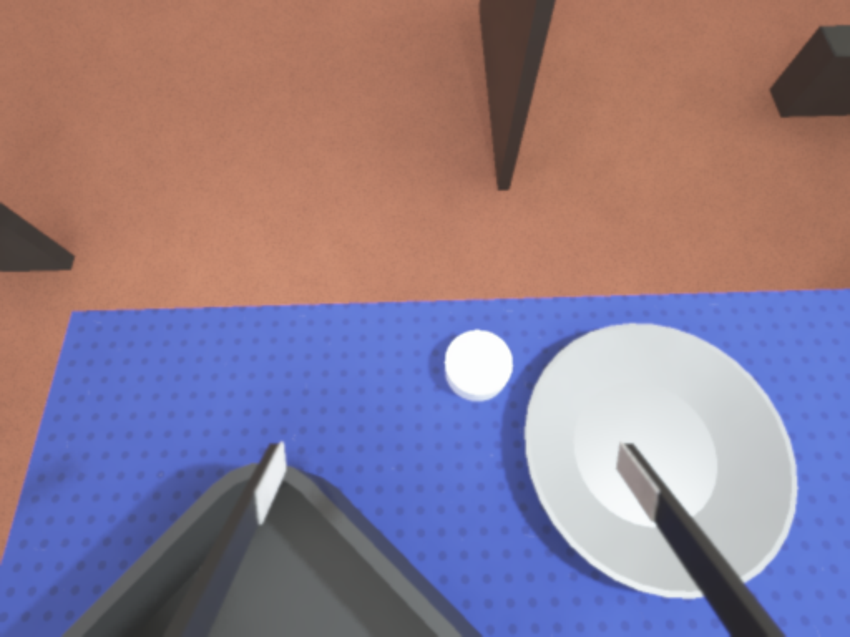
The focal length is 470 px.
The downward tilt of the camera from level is 68 degrees.
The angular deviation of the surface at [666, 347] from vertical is 55 degrees.
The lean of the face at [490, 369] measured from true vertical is 90 degrees.
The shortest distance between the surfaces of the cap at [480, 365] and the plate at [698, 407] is 19 millimeters.
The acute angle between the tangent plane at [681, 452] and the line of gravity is 90 degrees.
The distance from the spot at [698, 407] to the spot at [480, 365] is 155 millimeters.
